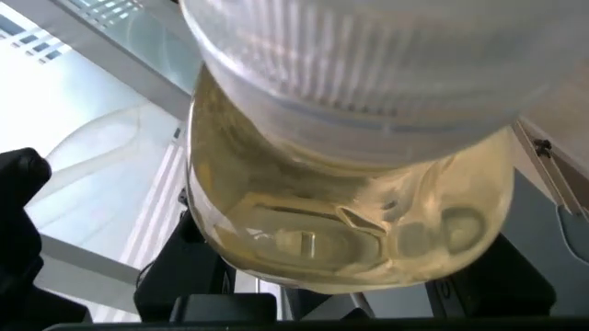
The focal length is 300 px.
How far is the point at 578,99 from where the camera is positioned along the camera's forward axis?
1.654ft

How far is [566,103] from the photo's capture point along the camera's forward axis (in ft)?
1.696

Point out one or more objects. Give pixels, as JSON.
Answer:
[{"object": "bottle", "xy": [350, 211]}]

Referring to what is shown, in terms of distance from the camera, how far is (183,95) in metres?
1.800
